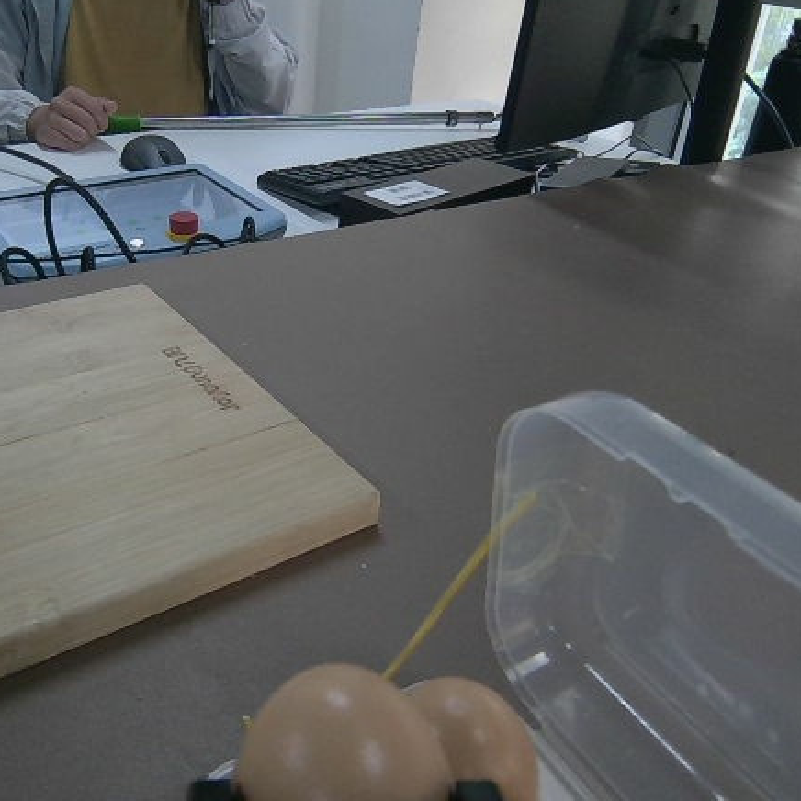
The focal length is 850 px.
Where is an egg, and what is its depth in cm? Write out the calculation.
Pixel: (338, 735)
Edge pixels: (247, 732), (432, 732)
Size in the image = 432 − 247 = 185 px
Real size ≈ 3.5 cm
Depth = focal length × real size ÷ size in the image = 850 × 3.5 ÷ 185 = 16.1 cm
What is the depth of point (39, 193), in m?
0.927
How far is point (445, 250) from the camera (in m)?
0.636
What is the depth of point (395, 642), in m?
0.304
